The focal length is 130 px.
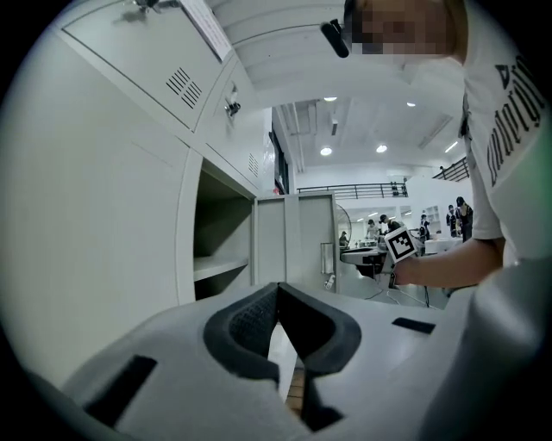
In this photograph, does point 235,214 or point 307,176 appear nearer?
point 235,214

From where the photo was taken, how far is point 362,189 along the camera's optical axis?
17.875ft

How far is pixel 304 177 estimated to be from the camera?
20.302ft

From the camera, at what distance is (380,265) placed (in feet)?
0.867

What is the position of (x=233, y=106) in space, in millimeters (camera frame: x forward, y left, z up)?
(242, 101, 268)

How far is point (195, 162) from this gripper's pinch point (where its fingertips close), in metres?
0.214

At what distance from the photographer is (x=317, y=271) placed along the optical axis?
12.93 inches

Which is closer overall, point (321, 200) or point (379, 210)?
point (321, 200)

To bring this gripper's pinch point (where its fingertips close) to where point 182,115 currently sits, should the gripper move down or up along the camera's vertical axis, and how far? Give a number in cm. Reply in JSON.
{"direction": "up", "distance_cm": 21.5}

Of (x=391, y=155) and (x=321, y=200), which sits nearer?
(x=321, y=200)

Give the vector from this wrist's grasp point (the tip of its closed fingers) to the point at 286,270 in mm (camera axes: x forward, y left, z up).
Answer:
(248, -22, -92)

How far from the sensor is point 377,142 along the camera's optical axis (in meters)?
4.242

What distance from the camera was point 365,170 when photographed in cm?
543.6

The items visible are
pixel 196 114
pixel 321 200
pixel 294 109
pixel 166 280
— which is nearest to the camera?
pixel 166 280

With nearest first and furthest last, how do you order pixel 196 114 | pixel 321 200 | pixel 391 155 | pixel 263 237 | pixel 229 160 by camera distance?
1. pixel 196 114
2. pixel 229 160
3. pixel 321 200
4. pixel 263 237
5. pixel 391 155

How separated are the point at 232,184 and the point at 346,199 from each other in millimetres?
6377

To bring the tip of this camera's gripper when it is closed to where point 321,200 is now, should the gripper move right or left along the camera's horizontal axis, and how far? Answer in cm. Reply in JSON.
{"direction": "right", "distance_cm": 11.6}

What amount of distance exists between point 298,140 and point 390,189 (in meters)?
4.928

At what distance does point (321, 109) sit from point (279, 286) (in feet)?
16.354

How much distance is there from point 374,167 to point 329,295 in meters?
7.599

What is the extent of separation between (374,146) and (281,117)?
4334mm

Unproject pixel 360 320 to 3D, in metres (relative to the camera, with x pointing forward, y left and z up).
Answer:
(0.044, -0.039, -0.046)

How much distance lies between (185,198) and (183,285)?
12.4cm

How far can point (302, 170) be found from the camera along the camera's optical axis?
6.165 m

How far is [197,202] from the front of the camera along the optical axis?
51.0 centimetres

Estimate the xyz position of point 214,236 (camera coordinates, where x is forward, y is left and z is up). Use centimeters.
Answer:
(50.3, 25.4, -7.0)

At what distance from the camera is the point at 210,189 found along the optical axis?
0.341 meters
